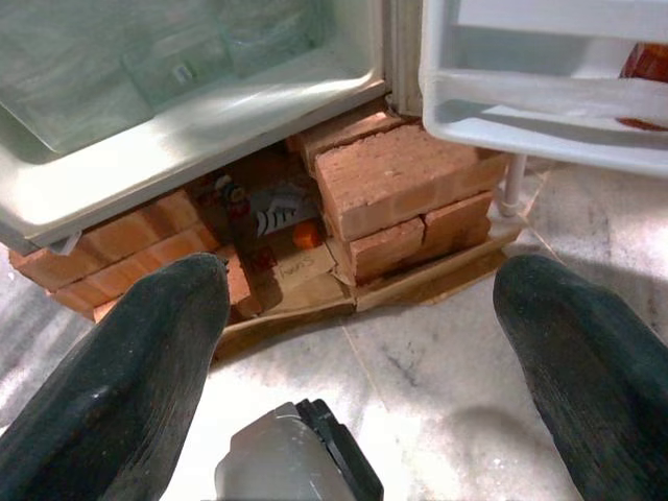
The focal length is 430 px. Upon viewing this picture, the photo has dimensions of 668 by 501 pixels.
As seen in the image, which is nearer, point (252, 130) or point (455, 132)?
point (455, 132)

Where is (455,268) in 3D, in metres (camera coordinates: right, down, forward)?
(0.163, 0.024, 0.595)

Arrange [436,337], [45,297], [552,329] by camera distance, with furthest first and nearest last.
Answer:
[45,297], [436,337], [552,329]

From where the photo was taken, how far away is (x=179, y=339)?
0.071 metres

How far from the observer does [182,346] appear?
7.3cm

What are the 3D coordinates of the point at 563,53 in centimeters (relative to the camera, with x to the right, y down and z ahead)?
(16.4, -14.5, 30.9)

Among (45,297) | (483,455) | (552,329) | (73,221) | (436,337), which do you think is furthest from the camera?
(45,297)

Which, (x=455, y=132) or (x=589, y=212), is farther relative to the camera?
(x=589, y=212)

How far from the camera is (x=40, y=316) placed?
663 mm

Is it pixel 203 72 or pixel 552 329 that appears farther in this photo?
pixel 203 72

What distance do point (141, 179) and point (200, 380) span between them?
41.0cm

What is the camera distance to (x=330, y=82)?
1.574 ft

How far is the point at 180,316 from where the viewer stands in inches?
2.79

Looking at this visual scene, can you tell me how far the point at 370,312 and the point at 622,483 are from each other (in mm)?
543

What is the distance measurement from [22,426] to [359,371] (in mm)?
532

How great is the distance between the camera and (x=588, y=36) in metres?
0.296

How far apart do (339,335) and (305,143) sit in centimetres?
26.2

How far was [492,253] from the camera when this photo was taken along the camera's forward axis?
0.608 meters

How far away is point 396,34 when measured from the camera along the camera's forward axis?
0.407m

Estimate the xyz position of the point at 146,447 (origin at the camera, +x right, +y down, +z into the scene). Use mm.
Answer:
(-29, 29, 64)

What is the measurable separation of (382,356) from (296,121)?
319mm

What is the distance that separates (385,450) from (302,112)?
0.408 meters

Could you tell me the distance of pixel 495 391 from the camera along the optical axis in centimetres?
53.7
